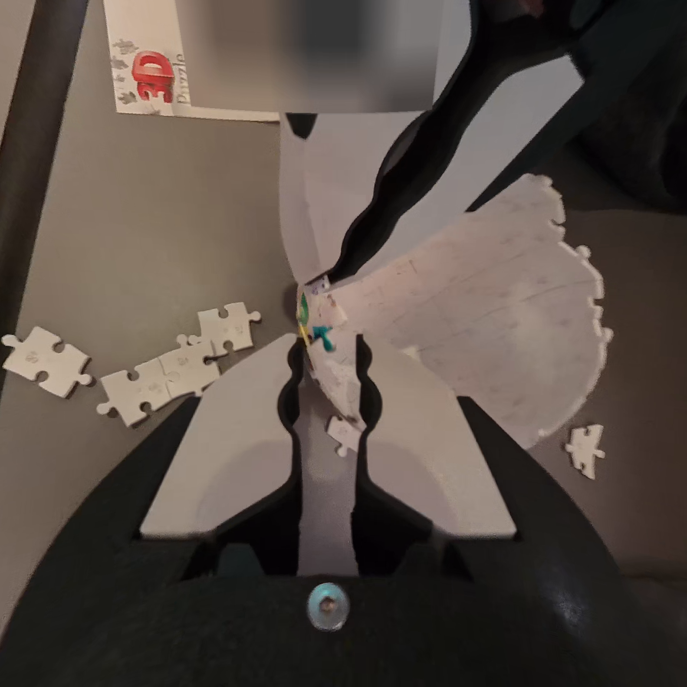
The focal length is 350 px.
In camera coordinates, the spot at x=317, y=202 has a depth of 10 centimetres.
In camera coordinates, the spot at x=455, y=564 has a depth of 6 centimetres.
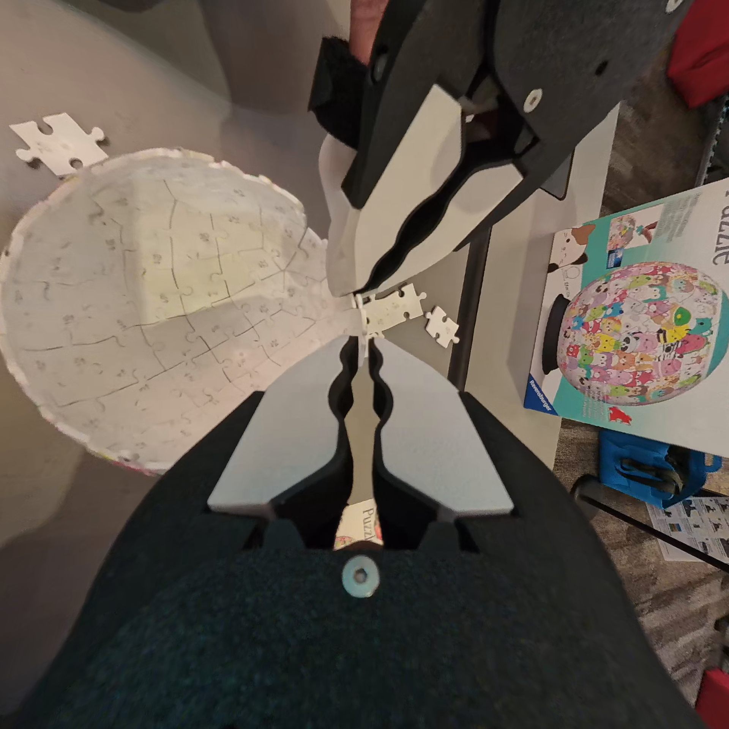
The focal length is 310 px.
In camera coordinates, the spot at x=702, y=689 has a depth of 247 centimetres.
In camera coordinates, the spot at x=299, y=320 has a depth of 19 centimetres.
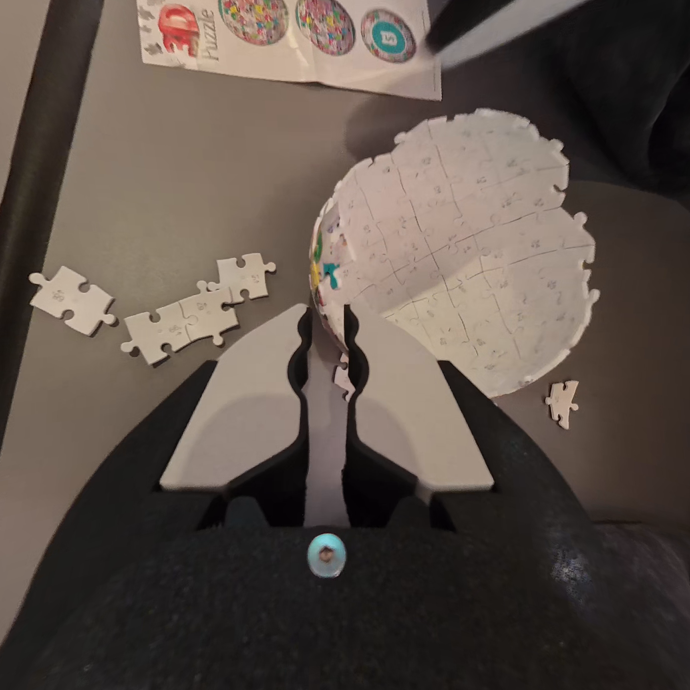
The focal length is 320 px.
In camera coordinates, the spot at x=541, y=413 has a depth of 27 centimetres.
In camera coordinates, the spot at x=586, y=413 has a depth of 29 centimetres.
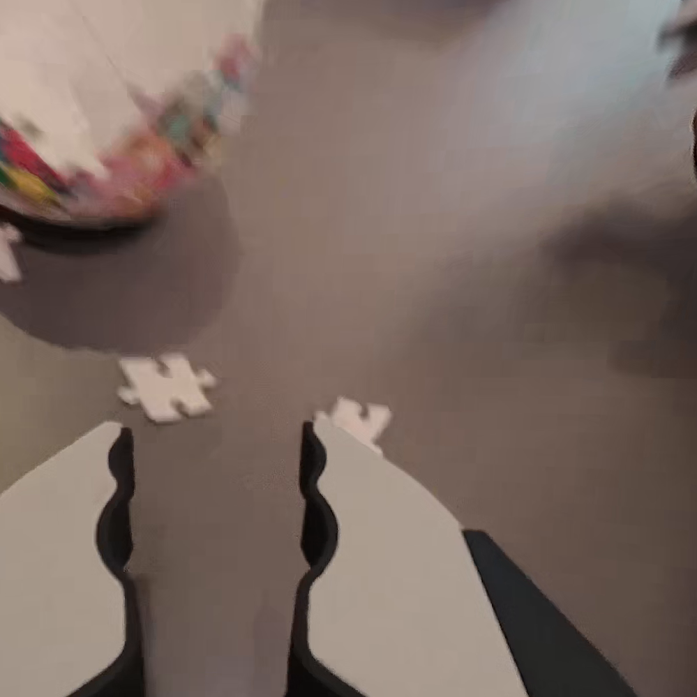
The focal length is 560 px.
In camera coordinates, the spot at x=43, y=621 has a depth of 6 centimetres.
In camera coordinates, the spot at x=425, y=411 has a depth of 29 centimetres.
